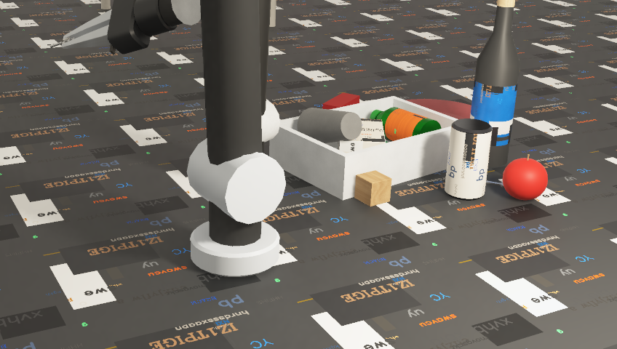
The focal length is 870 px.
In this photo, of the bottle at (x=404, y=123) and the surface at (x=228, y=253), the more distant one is the bottle at (x=404, y=123).
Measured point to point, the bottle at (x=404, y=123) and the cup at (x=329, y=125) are 0.5 feet apart.
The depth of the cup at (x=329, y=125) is 4.8 feet.
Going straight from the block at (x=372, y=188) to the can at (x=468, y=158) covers 0.5 feet.
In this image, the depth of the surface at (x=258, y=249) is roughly 3.8 feet.
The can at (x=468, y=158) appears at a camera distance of 4.6 feet.
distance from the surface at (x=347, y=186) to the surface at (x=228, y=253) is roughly 1.1 feet
